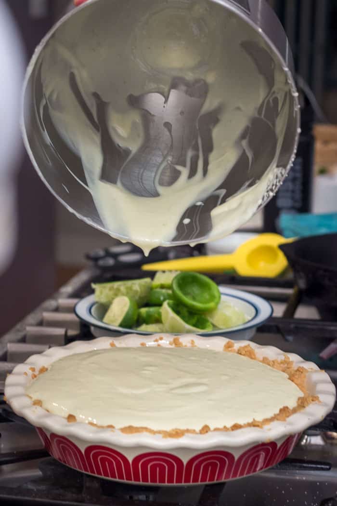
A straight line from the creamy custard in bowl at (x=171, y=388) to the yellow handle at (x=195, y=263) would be 16.9 in long.
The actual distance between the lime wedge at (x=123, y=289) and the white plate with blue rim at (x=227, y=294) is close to 4.6 in.
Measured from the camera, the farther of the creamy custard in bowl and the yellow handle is the yellow handle.
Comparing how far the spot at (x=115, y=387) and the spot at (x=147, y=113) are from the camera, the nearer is the spot at (x=115, y=387).
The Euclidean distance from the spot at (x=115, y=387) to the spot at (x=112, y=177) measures 9.6 in.
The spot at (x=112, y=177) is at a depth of 37.5 in.
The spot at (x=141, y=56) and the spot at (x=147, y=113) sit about 2.3 in from each other.
